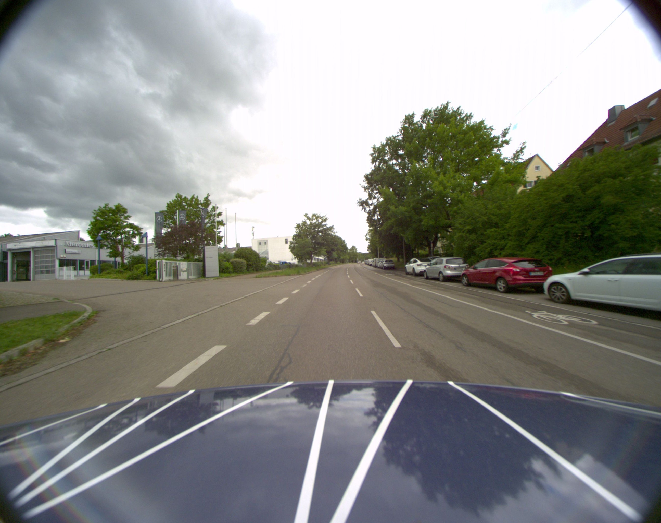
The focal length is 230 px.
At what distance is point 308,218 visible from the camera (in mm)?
50809

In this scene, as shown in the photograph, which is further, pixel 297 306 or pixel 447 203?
pixel 447 203

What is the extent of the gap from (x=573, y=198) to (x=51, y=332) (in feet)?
61.4

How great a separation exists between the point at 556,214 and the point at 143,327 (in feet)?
53.8

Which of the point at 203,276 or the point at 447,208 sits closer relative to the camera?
the point at 447,208

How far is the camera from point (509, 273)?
364 inches

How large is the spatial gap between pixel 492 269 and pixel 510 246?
3.88 meters

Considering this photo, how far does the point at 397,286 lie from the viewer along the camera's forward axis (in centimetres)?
1369

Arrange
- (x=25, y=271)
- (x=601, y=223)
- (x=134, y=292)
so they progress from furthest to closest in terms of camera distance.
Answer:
(x=25, y=271) → (x=134, y=292) → (x=601, y=223)

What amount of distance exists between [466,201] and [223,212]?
32032 millimetres

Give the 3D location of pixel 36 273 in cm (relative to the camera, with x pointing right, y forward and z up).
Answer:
(-4152, 3261, -133)

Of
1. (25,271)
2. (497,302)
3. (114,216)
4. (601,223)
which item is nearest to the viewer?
(497,302)

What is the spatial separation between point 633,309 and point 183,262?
27.4 m

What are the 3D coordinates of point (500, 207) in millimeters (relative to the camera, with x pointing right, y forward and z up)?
(11989, 16477, 4004)

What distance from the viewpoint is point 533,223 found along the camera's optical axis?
11.4 metres

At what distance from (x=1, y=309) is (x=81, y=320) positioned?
4.48m

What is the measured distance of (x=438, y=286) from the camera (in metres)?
13.1

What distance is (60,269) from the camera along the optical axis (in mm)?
31996

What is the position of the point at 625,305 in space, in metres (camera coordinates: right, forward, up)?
(7.05, 5.56, -0.98)

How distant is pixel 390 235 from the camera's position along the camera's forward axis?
4373 centimetres

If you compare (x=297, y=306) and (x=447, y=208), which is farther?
(x=447, y=208)

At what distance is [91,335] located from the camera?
5581 millimetres

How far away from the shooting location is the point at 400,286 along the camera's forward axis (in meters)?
13.8
